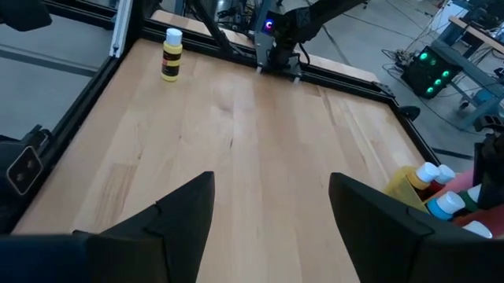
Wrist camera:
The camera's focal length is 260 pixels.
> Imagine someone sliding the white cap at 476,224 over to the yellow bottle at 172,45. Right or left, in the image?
left
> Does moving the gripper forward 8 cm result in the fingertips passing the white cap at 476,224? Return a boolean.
false
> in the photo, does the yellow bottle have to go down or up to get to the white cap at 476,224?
down
